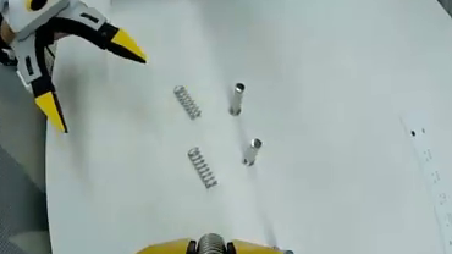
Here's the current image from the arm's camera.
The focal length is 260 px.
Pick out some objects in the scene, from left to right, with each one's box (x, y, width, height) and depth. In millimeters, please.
- small metal cylinder: [230, 83, 16, 33], 303 mm
- small metal cylinder: [243, 138, 18, 28], 286 mm

